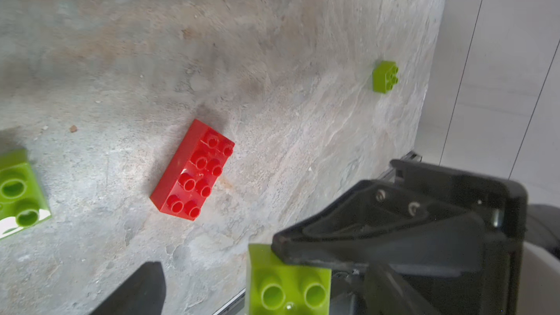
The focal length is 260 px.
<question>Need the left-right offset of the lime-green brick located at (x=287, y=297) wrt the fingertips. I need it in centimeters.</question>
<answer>right: 0.8 centimeters</answer>
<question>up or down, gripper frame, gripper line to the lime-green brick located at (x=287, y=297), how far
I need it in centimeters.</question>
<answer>down: 1.5 centimeters</answer>
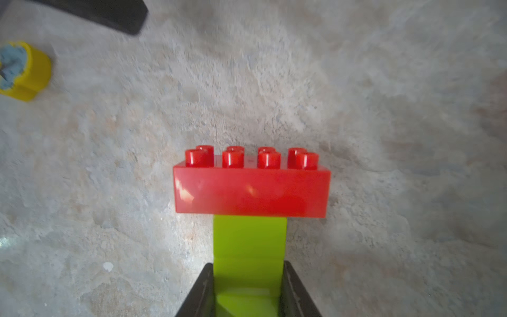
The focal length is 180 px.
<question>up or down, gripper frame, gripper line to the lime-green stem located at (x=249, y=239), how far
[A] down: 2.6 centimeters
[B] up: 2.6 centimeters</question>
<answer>B</answer>
